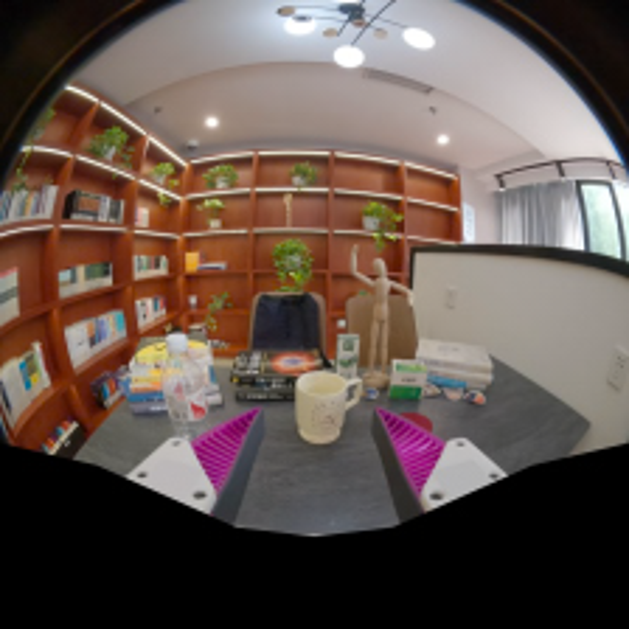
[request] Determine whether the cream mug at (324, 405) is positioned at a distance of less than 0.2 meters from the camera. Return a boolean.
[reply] false
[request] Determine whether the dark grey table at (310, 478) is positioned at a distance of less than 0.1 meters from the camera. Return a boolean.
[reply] false
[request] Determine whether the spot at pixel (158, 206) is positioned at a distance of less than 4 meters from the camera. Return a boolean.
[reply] true
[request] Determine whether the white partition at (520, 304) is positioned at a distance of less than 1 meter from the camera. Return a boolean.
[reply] true
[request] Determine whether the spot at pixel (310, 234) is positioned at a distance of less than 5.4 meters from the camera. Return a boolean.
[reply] true
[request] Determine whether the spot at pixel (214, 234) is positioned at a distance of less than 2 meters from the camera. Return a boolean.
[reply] false
